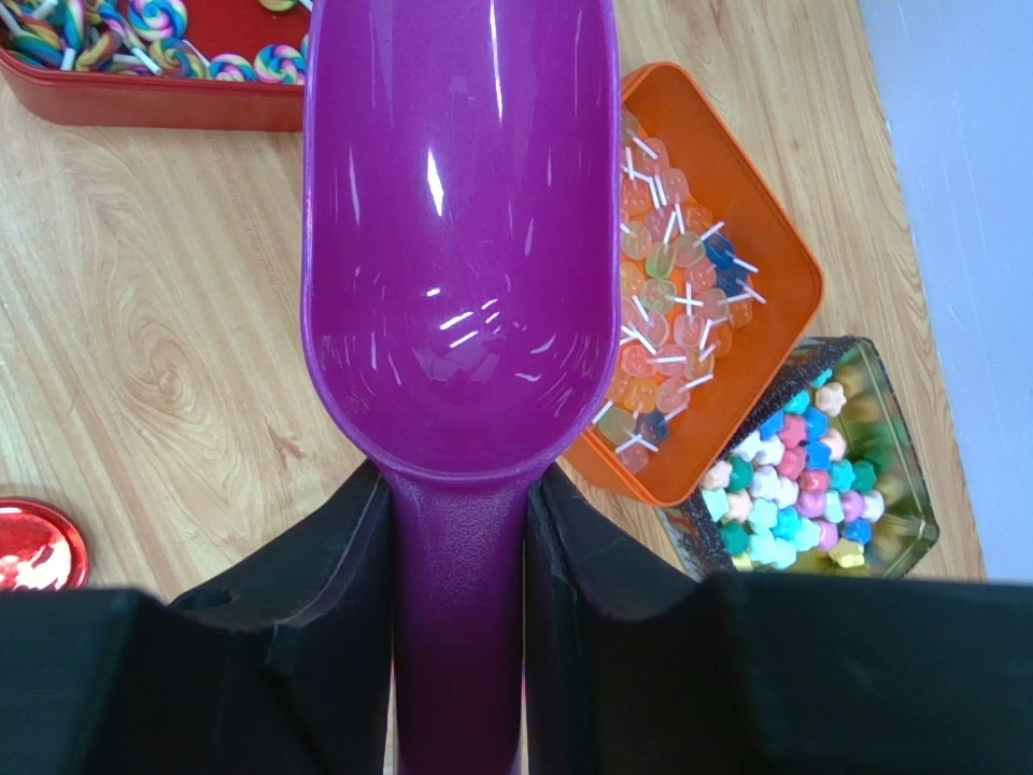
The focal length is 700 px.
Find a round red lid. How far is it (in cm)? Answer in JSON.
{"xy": [8, 547], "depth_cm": 30.3}
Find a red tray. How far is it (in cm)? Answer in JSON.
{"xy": [70, 98], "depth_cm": 27.4}
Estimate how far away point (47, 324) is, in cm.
31.0
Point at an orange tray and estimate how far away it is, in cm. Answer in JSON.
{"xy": [663, 98], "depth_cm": 39.3}
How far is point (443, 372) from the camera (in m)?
0.120
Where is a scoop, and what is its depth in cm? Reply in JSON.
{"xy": [462, 89], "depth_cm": 11.4}
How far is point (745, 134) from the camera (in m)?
0.467
